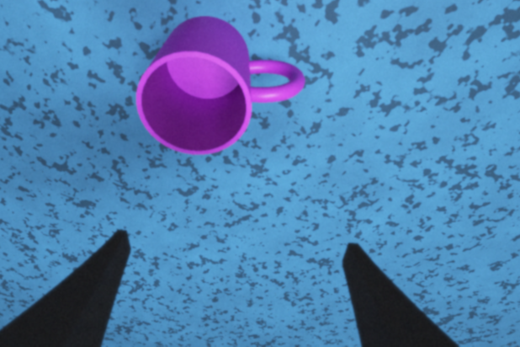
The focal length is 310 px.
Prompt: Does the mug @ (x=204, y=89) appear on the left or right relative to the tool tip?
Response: left

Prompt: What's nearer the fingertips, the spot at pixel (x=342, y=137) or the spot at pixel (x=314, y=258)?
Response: the spot at pixel (x=342, y=137)

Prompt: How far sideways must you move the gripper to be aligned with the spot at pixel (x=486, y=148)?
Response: right 229 millimeters

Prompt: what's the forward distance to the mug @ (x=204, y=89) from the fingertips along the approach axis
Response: 168 millimeters

